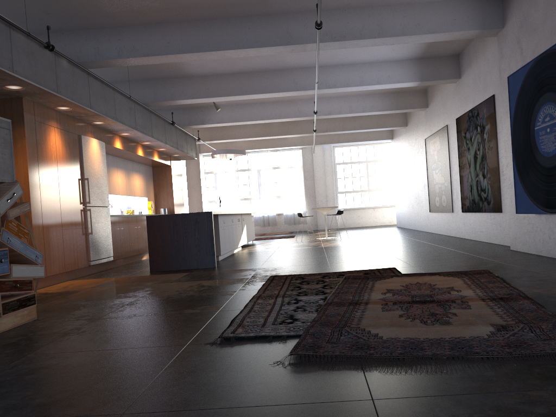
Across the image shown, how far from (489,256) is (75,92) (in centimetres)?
666

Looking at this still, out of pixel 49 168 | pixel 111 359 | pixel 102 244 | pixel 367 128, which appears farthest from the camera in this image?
pixel 367 128

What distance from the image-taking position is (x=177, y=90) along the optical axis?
34.5 ft

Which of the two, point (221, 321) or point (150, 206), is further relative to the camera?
point (150, 206)

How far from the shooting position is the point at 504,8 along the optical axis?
7.38 metres

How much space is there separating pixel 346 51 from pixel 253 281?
18.3 feet

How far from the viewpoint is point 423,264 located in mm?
6676

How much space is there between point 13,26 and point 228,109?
7931 millimetres

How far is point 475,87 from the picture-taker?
946 cm

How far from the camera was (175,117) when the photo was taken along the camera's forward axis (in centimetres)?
1346

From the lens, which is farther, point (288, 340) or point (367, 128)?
point (367, 128)

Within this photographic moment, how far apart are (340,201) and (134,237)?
506 inches

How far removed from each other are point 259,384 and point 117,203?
1029 cm

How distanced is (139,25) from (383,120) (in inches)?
398

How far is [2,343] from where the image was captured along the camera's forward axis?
3.62 m

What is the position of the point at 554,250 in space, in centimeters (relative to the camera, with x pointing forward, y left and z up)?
(637, -339, -42)

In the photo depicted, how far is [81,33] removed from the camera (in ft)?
25.1

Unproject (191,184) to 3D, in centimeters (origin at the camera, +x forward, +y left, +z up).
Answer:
(1914, 426, 138)

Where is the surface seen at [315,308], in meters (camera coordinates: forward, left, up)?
(4.02, -0.14, -0.75)

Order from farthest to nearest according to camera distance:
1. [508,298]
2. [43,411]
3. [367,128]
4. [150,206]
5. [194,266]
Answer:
[367,128], [150,206], [194,266], [508,298], [43,411]

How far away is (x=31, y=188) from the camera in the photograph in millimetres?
6790

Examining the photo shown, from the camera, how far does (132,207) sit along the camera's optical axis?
1266 centimetres

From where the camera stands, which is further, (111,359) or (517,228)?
(517,228)
